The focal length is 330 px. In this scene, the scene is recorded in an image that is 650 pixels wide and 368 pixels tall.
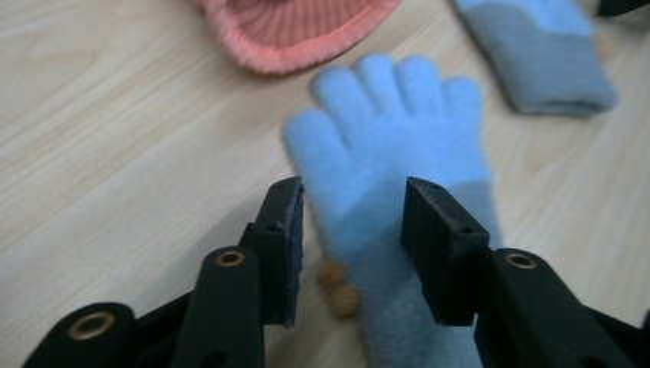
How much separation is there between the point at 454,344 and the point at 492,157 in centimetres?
9.4

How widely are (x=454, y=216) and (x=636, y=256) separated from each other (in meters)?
0.129

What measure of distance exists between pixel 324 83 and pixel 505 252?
0.334 feet

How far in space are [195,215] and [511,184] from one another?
0.431 feet

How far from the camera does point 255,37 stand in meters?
0.122

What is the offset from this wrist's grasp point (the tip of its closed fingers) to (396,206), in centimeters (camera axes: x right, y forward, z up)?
(1.4, 0.1, -0.1)

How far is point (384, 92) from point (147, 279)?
114mm

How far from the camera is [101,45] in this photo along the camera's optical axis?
13.5cm

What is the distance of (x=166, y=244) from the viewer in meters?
0.109

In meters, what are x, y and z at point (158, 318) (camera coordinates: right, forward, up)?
(-0.031, 0.062, -0.025)

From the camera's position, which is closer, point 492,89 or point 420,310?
point 420,310

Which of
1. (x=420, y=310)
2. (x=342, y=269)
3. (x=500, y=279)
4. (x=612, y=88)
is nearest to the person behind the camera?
(x=500, y=279)

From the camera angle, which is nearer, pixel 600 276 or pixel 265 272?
pixel 265 272

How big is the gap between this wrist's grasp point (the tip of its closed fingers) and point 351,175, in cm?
1.7

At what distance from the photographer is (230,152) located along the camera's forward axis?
12.6 centimetres

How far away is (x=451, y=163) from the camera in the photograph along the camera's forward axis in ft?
0.443

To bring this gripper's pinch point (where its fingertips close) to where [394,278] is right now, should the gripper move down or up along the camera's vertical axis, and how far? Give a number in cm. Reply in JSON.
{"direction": "down", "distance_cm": 2.0}

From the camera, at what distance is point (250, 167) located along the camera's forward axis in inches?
4.93

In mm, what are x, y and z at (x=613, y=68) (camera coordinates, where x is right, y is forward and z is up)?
(173, 196, 69)

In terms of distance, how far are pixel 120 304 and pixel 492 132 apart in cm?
15.9

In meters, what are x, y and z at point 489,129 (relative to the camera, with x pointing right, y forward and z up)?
(0.079, 0.157, 0.026)

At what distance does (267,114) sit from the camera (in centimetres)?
13.6

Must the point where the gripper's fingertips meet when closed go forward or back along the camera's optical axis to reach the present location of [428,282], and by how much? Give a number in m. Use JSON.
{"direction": "back", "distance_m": 0.031}

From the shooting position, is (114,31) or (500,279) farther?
(114,31)

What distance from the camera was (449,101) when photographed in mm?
149

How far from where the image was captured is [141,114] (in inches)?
4.94

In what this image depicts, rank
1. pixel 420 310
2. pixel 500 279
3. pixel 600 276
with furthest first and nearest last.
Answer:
pixel 600 276, pixel 420 310, pixel 500 279
